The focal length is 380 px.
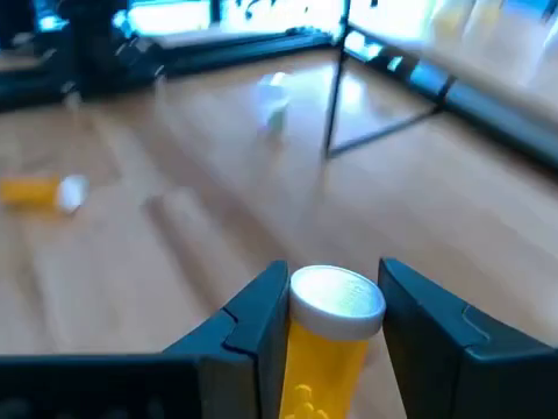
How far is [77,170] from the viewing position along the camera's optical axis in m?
0.381

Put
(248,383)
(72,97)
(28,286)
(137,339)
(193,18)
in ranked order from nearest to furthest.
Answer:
(248,383), (137,339), (28,286), (72,97), (193,18)

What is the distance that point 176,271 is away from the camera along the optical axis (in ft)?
0.976

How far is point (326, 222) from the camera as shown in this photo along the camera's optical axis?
1.126ft

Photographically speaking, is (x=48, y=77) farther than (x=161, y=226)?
Yes

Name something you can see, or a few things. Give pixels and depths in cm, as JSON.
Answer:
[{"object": "yellow bottle", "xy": [322, 332], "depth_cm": 8.8}]

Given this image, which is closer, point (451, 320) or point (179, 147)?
point (451, 320)

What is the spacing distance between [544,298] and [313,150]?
262 millimetres

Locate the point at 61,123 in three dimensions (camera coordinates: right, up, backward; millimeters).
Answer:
(-247, 97, -440)

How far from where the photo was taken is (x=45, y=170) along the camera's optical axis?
379mm

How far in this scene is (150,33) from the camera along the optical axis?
2.077 ft

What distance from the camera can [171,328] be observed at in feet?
0.860

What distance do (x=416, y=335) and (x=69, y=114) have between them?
488 millimetres

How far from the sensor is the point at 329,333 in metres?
0.088

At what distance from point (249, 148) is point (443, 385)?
0.377 meters

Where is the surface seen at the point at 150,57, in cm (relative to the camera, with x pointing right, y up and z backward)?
(-17.2, 20.4, -51.5)

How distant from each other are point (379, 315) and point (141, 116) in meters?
0.436

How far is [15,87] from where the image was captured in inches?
17.43
